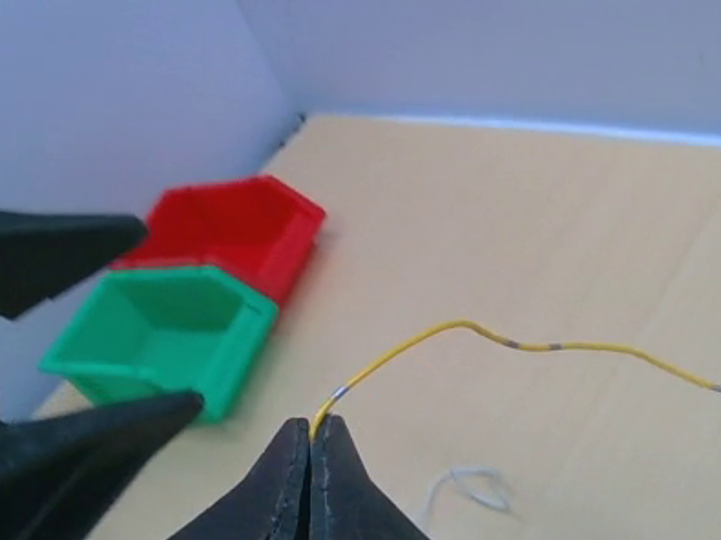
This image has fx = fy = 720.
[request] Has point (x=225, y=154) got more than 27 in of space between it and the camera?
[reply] Yes
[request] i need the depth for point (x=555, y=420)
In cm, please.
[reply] It's about 47.6 cm away.
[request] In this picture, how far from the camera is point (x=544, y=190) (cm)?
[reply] Roughly 64.4 cm.
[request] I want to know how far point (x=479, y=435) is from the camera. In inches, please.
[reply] Roughly 19.3 in.
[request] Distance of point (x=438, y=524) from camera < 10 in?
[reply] No
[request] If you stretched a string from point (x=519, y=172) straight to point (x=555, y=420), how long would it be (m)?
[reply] approx 0.275 m
